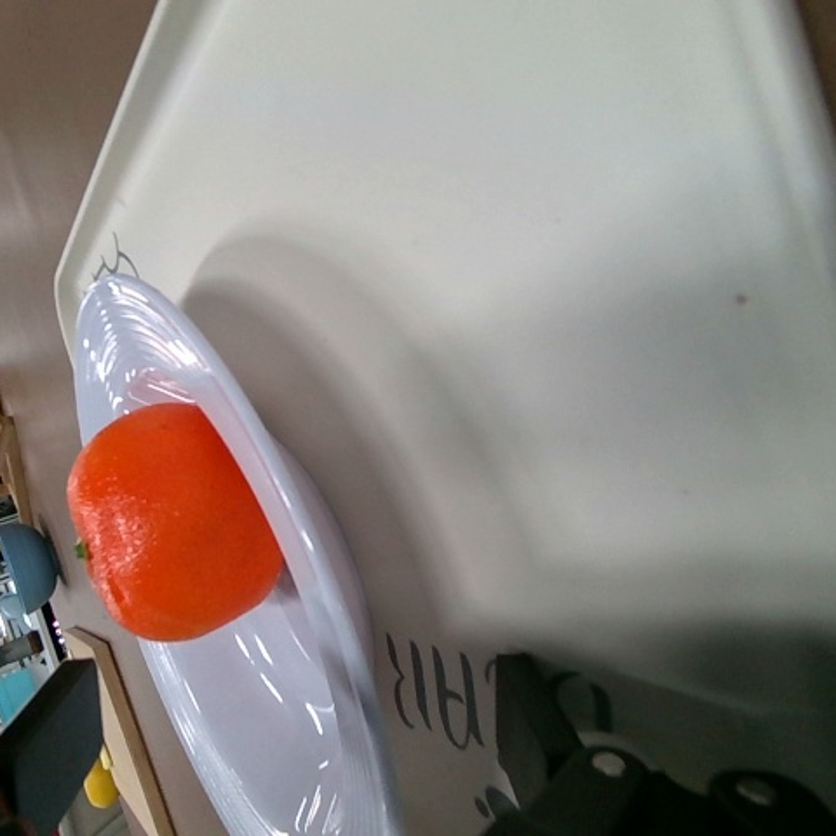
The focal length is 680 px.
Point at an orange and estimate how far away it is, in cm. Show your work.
Location: (169, 523)
Endpoints: (112, 423), (221, 626)
Span in the image = sqrt((221 - 112)**2 + (626 - 423)**2) = 230 px
True span ~ 6.8 cm
Depth = focal length * true span / span in the image = 680 * 6.8 / 230 = 20.1 cm
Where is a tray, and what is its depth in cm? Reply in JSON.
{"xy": [516, 262], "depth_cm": 11.5}
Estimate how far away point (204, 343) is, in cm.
17.0
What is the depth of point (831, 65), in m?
0.075
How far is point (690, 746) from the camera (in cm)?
11.2
